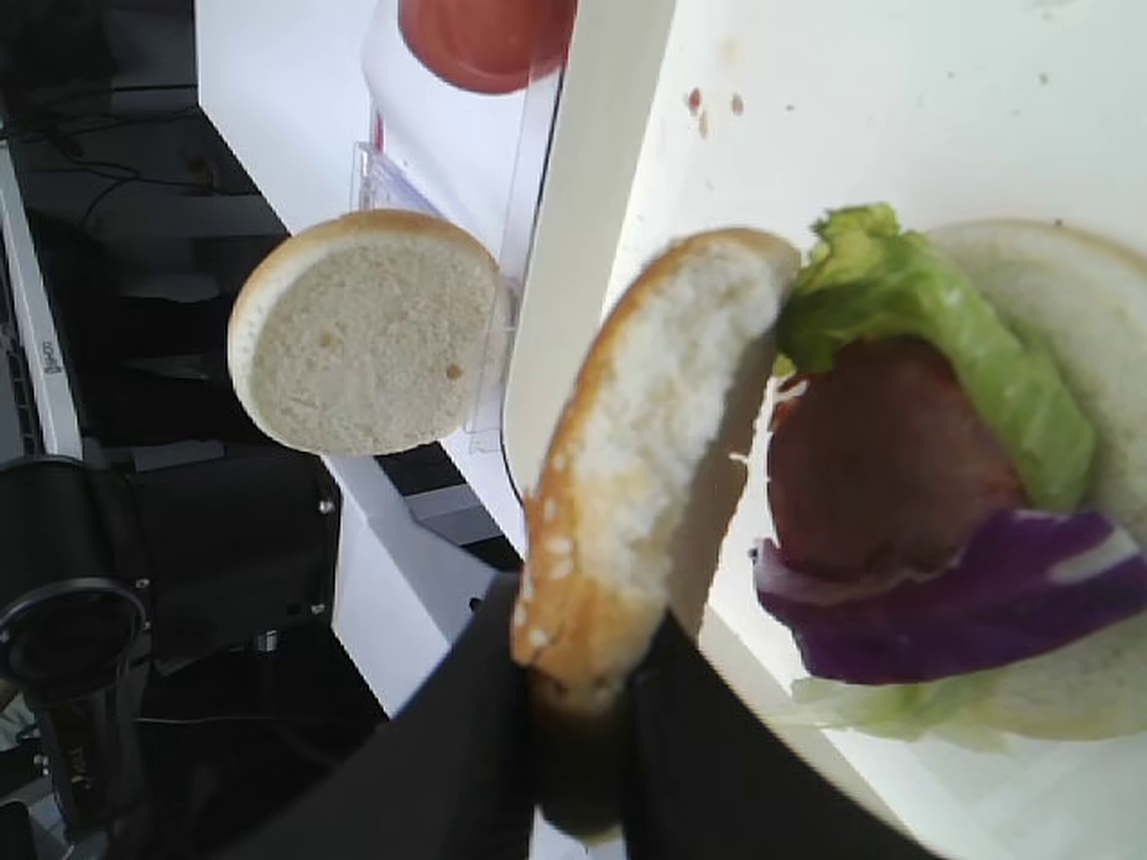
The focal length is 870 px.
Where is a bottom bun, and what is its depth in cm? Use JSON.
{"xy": [1076, 343], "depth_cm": 13.8}
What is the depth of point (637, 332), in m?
0.09
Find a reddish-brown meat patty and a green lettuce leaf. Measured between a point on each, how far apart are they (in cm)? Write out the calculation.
Reddish-brown meat patty: pixel (877, 470), depth: about 15.9 cm
Green lettuce leaf: pixel (932, 323), depth: about 13.1 cm
Offset across the image: about 2.4 cm
Depth offset = 15.9 - 13.1 = 2.8 cm
Total distance = sqrt(offset across the image^2 + depth offset^2) = sqrt(2.4^2 + 2.8^2) = 3.7 cm
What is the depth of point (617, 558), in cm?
8.9
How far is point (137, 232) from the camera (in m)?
1.62
